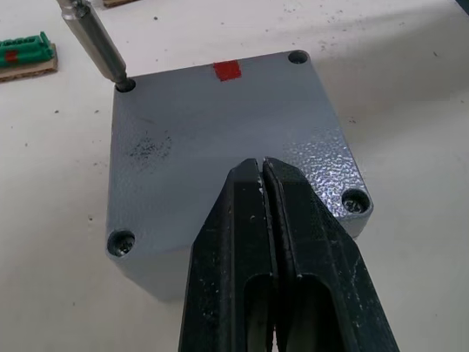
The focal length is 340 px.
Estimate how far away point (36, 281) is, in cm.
14.8
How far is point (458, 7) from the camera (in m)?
0.239
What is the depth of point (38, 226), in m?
0.163
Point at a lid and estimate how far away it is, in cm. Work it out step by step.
Location: (218, 138)
Endpoints: (110, 164), (345, 141)
Size in pixels = sqrt((345 - 110)^2 + (164 - 141)^2) = 236 px
True size: about 7.7 cm
Depth = focal length * true size / size in pixels = 340 * 7.7 / 236 = 11.1 cm
